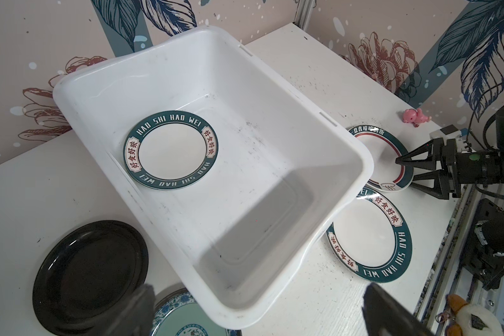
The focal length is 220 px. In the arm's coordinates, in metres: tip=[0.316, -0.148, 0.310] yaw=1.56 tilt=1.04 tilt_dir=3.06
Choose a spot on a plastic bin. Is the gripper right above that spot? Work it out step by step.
Plastic bin: at (235, 228)
Spot straight below the gripper: (237, 307)
Gap right in the image ≈ -0.003 m
Gap up in the image ≈ 0.123 m
Image right, in the arm's axes = (cos(yaw), sin(yaw)) = (cos(1.56), sin(1.56)) = (0.011, 1.000)
Image up, in the arm's axes = (-sin(yaw), cos(yaw)) = (-1.000, 0.011)
Move = gap right · image right + gap up · image up = -0.003 · (0.011, 1.000) + 0.123 · (-1.000, 0.011) = (-0.123, -0.002) m
New position = tip + move = (0.316, -0.148) + (-0.123, -0.002) = (0.193, -0.150) m
Length of the move = √((-0.123)² + (-0.002)²) = 0.123 m
Lined up (within 0.02 m)? 0.123 ≥ 0.02, so no
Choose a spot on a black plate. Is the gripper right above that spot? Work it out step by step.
Black plate: at (92, 269)
Spot straight below the gripper: (237, 307)
Gap right in the image ≈ -0.221 m
Gap up in the image ≈ 0.052 m
Image right, in the arm's axes = (cos(yaw), sin(yaw)) = (cos(1.56), sin(1.56)) = (0.011, 1.000)
Image up, in the arm's axes = (-sin(yaw), cos(yaw)) = (-1.000, 0.011)
Move = gap right · image right + gap up · image up = -0.221 · (0.011, 1.000) + 0.052 · (-1.000, 0.011) = (-0.054, -0.220) m
New position = tip + move = (0.316, -0.148) + (-0.054, -0.220) = (0.262, -0.368) m
Length of the move = √((-0.054)² + (-0.220)²) = 0.227 m
Lined up (within 0.02 m)? 0.227 ≥ 0.02, so no
